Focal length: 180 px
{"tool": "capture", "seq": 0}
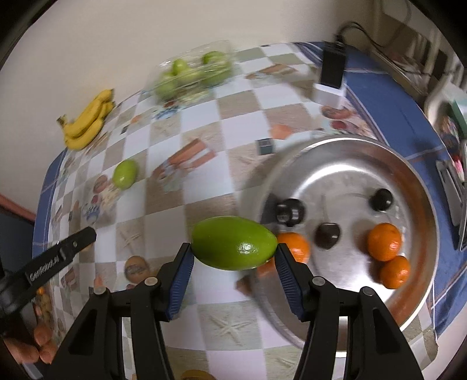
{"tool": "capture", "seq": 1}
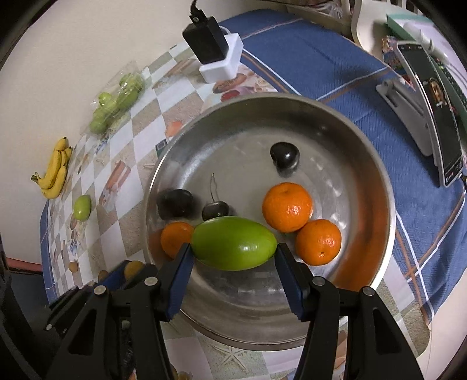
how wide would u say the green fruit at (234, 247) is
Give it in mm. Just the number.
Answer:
35
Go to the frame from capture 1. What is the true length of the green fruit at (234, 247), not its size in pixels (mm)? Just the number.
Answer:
56
